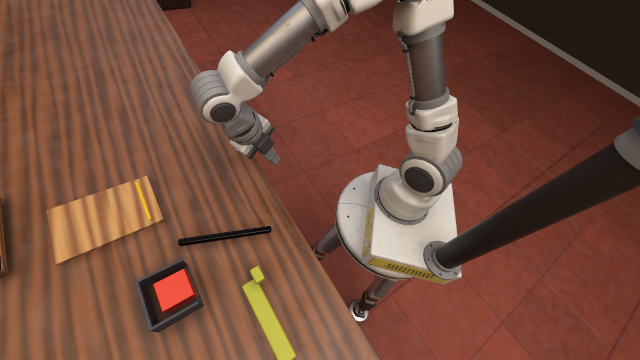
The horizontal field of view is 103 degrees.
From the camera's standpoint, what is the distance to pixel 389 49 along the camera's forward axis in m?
2.617

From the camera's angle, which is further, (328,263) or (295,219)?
(295,219)

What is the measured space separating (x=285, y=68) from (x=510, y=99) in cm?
214.3

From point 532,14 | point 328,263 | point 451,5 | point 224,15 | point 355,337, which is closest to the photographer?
point 451,5

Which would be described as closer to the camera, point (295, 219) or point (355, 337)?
point (355, 337)

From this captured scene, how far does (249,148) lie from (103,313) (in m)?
0.369

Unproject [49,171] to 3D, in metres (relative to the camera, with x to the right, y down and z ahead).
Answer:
(-0.572, -0.018, 0.547)

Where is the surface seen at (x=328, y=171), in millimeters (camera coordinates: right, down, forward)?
(55, -55, 1663)

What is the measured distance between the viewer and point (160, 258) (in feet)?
1.611

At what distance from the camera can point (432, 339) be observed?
1227 mm

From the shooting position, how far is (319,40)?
2.494 metres

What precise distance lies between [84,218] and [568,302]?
7.069ft

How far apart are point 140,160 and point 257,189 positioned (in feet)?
0.905

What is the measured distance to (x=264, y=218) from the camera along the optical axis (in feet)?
1.865

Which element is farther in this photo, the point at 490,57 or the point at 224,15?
the point at 490,57

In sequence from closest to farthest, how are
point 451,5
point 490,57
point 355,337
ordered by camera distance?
point 451,5 → point 355,337 → point 490,57

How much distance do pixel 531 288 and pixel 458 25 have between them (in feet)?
10.219

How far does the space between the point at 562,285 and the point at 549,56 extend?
9.906ft

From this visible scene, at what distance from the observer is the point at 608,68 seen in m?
3.039

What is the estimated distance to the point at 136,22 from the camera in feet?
2.866

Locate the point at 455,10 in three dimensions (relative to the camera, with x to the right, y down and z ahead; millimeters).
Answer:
(1804, -2257, 3447)

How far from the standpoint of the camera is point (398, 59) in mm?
2541

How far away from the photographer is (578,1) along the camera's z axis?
3030mm
